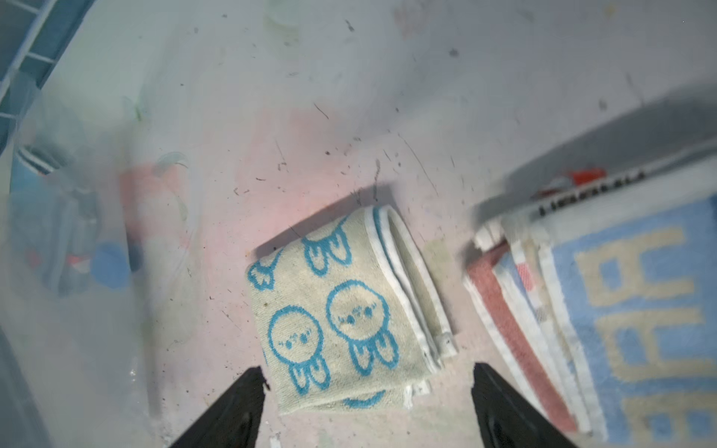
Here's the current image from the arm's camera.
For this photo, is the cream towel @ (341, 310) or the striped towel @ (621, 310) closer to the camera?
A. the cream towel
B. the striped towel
B
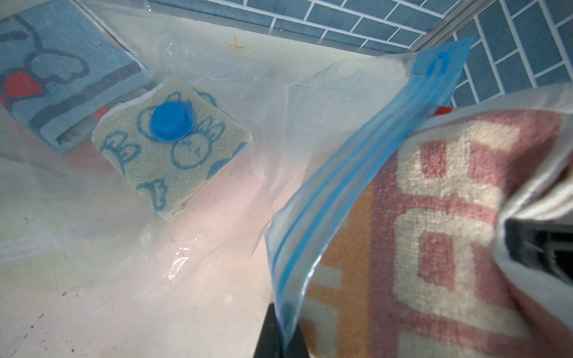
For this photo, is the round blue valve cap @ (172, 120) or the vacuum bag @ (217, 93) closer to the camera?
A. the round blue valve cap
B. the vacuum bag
A
